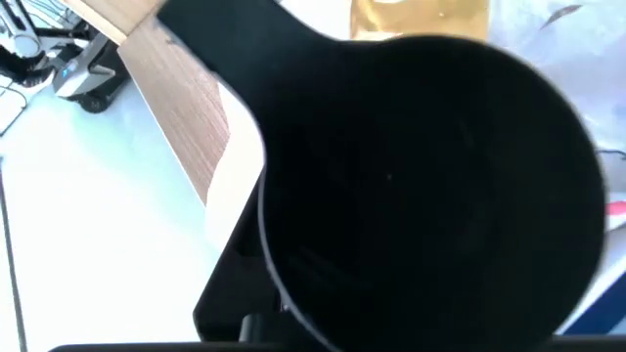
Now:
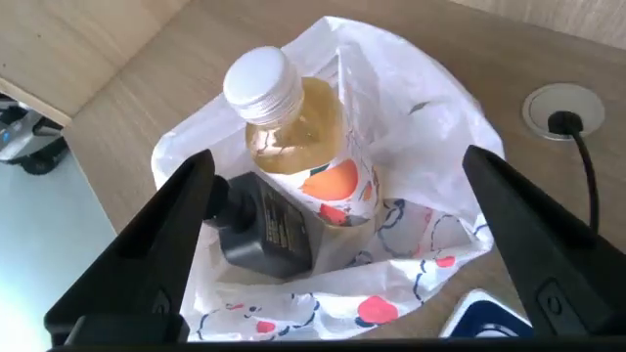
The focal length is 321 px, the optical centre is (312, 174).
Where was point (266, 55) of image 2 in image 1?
out of view
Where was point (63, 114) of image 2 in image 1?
[120, 33]
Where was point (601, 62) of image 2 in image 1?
out of view
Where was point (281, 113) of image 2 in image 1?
out of view
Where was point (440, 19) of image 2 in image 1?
out of view
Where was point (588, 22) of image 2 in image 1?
out of view
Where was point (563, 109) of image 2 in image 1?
out of view
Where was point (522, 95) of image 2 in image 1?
out of view
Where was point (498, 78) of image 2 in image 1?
out of view
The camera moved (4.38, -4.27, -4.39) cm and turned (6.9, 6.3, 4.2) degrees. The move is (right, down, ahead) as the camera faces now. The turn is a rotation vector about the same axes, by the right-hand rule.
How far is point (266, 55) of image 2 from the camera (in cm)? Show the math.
Match in image 1: out of view, so can't triangulate
Estimated depth ≈ 16.7 cm
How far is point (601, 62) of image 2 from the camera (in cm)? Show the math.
Match in image 1: out of view, so can't triangulate
Estimated depth ≈ 29.0 cm
